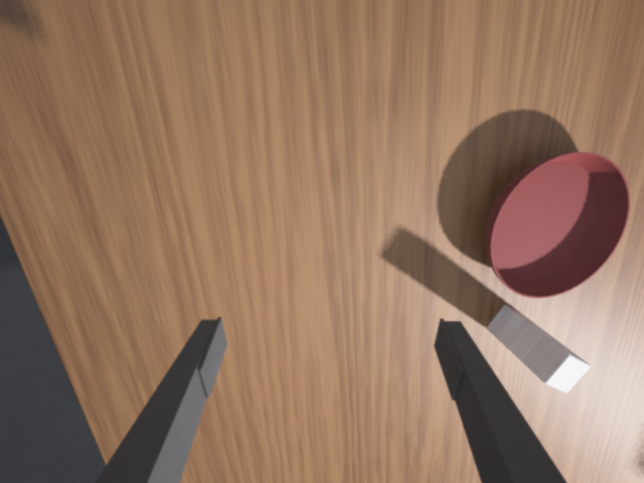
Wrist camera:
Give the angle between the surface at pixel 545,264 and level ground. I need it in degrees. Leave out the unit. 0
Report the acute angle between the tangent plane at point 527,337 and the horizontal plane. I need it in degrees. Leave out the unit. 90
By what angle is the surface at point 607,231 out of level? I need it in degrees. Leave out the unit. 67
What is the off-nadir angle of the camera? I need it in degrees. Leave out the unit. 22
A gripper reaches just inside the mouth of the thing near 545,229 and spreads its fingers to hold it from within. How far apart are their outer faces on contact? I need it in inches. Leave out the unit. 4
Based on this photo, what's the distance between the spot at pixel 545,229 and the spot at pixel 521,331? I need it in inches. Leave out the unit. 3
